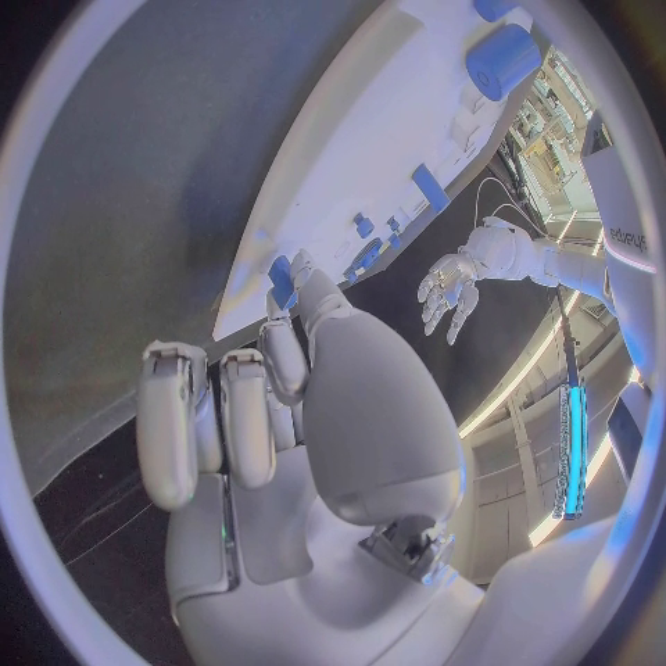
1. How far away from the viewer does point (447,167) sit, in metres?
It's 0.188 metres away.
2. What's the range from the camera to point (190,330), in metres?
Somewhere near 0.129 metres.
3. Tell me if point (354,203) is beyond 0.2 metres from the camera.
no
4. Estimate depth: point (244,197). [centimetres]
Approximately 7.7 centimetres.
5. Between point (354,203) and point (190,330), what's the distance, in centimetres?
Approximately 14.8 centimetres.
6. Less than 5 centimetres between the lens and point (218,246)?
no
